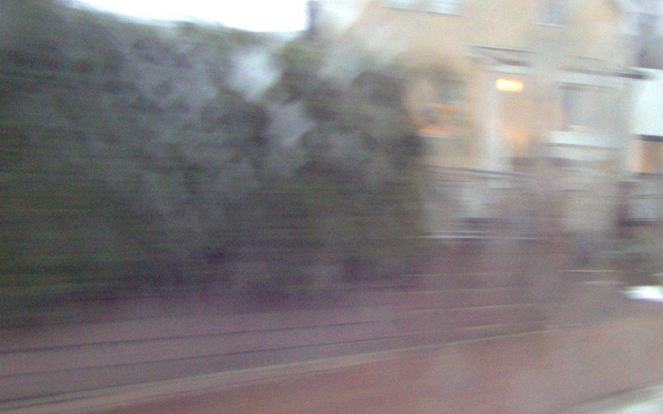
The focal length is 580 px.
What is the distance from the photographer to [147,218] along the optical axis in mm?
3725

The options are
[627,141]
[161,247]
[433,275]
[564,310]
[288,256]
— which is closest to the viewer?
[161,247]

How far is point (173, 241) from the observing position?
3.79 meters

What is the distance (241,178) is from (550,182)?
361 centimetres

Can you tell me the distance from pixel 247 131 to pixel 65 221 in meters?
1.29

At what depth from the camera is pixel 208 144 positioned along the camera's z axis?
3960 mm

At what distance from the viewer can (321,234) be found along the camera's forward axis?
4.38 m

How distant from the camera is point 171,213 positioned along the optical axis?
12.5ft

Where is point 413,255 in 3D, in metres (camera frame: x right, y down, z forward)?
(0.71, 0.40, 4.96)

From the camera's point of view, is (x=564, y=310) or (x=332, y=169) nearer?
(x=332, y=169)

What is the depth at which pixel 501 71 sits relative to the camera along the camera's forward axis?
11833mm

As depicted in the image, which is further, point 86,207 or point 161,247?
point 161,247

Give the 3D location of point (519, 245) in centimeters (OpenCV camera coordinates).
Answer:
(195, 39, 585)

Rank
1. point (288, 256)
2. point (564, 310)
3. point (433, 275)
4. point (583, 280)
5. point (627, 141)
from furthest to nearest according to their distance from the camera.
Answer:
point (627, 141), point (583, 280), point (564, 310), point (433, 275), point (288, 256)

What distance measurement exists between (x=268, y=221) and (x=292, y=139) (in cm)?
61

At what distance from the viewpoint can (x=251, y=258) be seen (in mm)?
4116

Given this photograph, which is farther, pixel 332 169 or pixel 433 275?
pixel 433 275

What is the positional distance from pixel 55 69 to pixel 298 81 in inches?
64.5

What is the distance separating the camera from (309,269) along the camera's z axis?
4480mm

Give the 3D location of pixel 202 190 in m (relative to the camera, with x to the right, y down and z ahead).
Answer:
(-0.86, -0.11, 3.88)

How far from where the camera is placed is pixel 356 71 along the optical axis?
15.6 feet

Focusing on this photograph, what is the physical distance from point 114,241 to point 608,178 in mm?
11047

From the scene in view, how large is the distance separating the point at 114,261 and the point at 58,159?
666 millimetres
